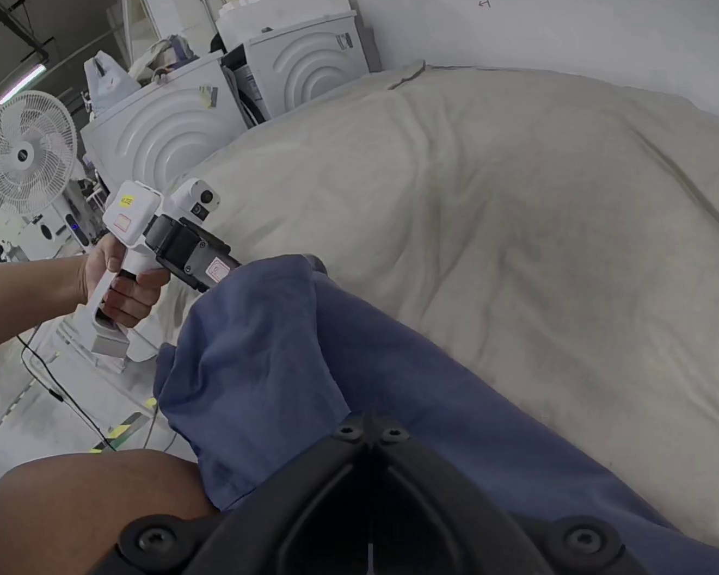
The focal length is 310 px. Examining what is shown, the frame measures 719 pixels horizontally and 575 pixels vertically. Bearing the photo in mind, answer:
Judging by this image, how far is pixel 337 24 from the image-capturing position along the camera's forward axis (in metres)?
1.02

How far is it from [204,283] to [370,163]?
28.9 cm

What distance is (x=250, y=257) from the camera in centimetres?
35.6

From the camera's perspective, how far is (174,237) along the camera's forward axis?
0.26 meters

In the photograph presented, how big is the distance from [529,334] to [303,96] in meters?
1.27

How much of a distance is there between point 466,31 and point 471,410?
1310 millimetres

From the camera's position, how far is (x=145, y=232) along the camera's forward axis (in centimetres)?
26.1

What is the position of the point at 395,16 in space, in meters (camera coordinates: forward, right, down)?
(1.025, 0.150, -1.214)

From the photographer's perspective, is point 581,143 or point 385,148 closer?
point 581,143

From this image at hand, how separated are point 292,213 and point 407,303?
0.23 m

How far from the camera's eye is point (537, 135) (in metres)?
0.36

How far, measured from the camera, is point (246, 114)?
1.04 meters

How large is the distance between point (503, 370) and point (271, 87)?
1247mm

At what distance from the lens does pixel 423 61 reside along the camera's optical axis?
0.98 metres

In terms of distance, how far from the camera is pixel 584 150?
0.30 meters

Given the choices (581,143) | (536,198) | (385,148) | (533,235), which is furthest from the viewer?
(385,148)

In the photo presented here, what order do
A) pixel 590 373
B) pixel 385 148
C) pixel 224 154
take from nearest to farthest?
pixel 590 373 < pixel 385 148 < pixel 224 154

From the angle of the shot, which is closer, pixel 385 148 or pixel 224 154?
pixel 385 148

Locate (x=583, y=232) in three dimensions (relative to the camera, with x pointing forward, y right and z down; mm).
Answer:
(223, 197, -48)

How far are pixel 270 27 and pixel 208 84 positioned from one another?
0.36 m

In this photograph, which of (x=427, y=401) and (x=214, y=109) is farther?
(x=214, y=109)

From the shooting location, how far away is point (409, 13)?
97.2cm

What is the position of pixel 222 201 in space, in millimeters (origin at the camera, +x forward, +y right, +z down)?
(527, -255, -160)
